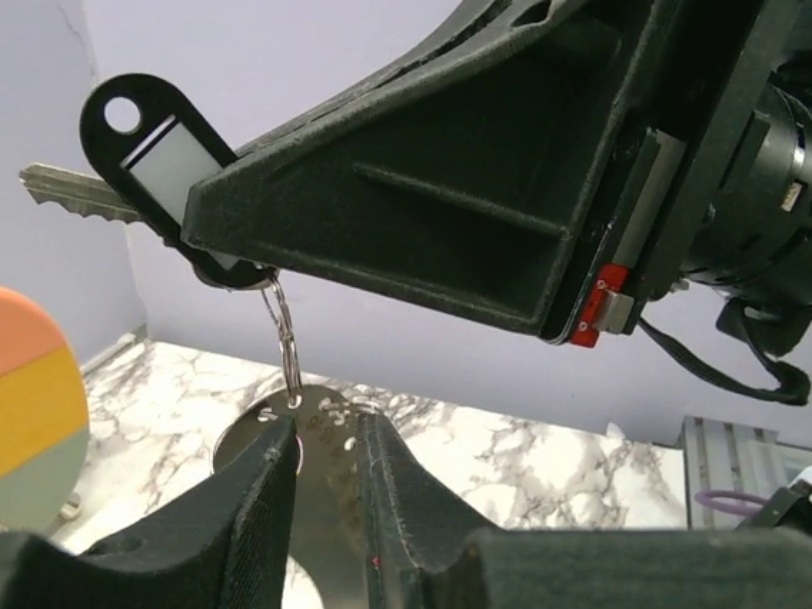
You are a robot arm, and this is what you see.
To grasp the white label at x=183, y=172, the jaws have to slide left.
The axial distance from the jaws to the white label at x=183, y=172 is 1.2 in.
